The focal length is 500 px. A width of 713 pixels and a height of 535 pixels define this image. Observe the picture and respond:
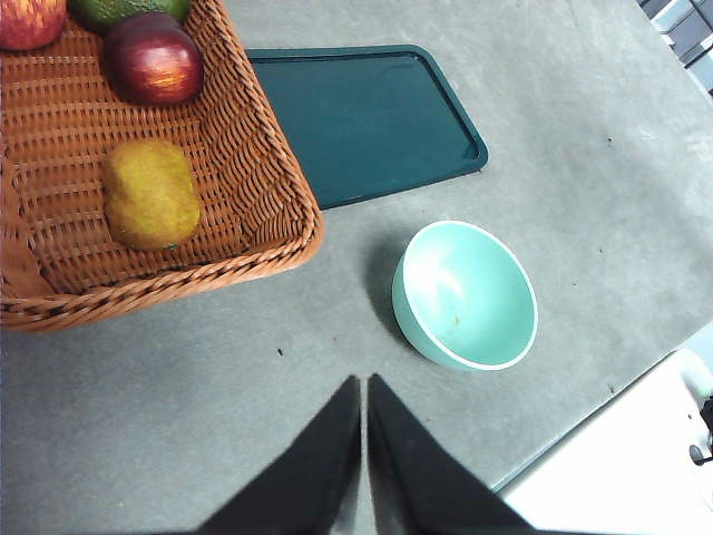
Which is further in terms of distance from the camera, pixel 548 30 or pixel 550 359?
pixel 548 30

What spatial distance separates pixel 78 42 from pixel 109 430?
27.8cm

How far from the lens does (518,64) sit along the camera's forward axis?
655mm

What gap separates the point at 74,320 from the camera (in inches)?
9.94

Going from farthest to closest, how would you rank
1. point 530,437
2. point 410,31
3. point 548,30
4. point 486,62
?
point 548,30
point 486,62
point 410,31
point 530,437

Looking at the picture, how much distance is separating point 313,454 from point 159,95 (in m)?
0.330

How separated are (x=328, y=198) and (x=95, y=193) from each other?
17.0 centimetres

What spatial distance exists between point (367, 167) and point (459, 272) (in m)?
0.126

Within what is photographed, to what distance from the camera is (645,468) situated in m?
0.453

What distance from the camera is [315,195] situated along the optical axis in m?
0.417

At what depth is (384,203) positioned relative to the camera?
45.5 centimetres

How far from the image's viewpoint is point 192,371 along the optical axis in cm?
32.0

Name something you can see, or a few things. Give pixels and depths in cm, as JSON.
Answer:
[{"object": "wicker basket", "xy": [67, 280], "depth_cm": 30.2}, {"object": "plate", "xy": [362, 117], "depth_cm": 48.3}, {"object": "yellow-brown fruit", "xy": [152, 195], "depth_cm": 29.4}, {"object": "dark red fruit", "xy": [154, 57], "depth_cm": 33.4}]

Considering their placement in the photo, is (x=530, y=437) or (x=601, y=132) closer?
(x=530, y=437)

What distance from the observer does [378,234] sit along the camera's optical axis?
43.6 cm

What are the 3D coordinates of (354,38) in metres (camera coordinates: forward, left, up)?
(0.533, 0.011, 0.241)

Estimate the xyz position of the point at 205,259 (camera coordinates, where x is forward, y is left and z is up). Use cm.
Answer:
(34.4, 10.8, 0.6)

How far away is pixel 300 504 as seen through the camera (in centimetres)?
7.2
